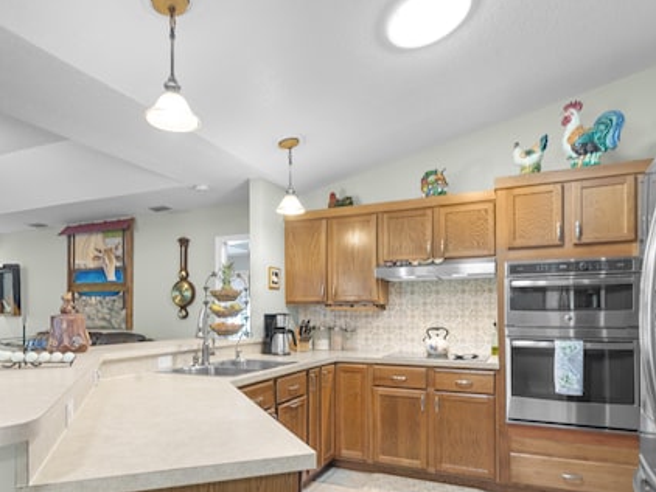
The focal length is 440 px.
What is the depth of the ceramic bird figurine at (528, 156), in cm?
309.6
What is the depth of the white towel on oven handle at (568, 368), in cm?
274.6
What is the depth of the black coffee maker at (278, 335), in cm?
370.7
